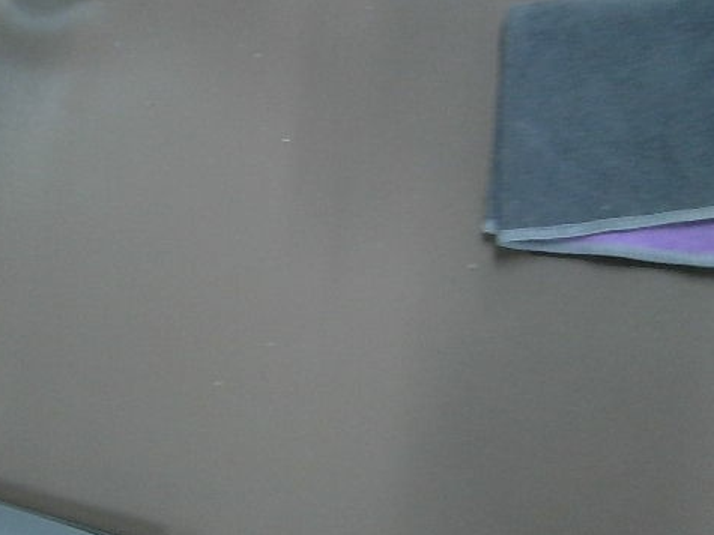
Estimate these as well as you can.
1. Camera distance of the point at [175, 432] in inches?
roughly 15.0 in
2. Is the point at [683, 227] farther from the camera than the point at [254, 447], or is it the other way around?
the point at [254, 447]
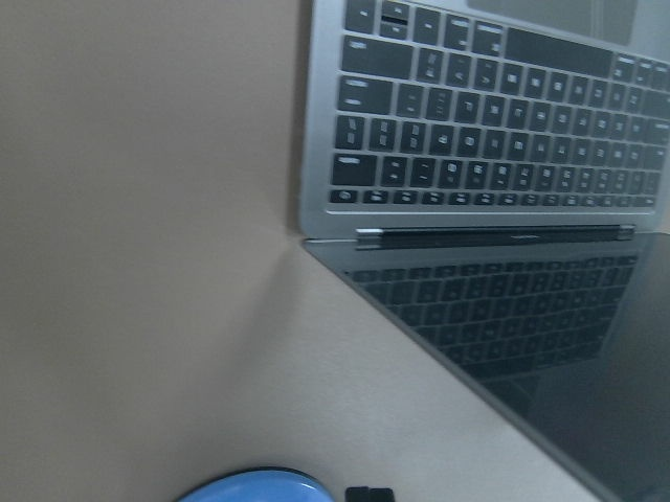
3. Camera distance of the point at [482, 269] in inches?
roughly 9.4 in
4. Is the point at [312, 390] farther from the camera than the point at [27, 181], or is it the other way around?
the point at [312, 390]
